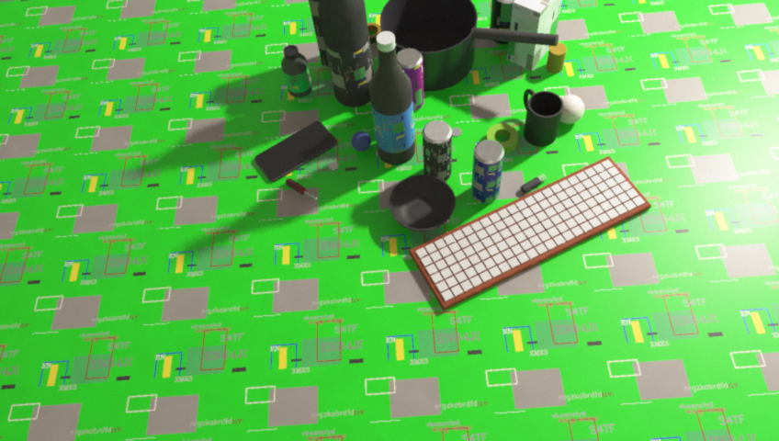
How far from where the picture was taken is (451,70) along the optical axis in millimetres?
1408

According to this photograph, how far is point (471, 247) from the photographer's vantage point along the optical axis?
1.228 m

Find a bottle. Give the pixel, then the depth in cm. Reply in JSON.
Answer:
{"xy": [391, 106], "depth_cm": 120.5}

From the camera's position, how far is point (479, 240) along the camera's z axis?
1.236 m

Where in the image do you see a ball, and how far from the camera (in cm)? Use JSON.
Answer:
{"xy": [571, 109], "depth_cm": 133.5}

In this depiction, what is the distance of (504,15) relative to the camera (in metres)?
1.430

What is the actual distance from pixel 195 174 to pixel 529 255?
2.223ft

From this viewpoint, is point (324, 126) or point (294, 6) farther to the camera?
point (294, 6)

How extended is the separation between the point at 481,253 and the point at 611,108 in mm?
439

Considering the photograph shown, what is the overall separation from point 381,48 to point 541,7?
0.397m

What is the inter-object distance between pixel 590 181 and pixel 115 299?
900 millimetres

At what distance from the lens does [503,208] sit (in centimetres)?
127.0

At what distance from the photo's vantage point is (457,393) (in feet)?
3.640

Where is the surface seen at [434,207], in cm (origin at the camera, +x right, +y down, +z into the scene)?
(8.6, -2.5, 129.3)

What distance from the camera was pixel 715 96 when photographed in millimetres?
1391

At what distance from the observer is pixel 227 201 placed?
1.337 meters

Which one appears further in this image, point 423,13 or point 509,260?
point 423,13

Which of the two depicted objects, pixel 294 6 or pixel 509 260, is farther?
pixel 294 6

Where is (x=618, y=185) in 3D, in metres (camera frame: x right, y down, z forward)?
(0.428, -0.066, 1.280)
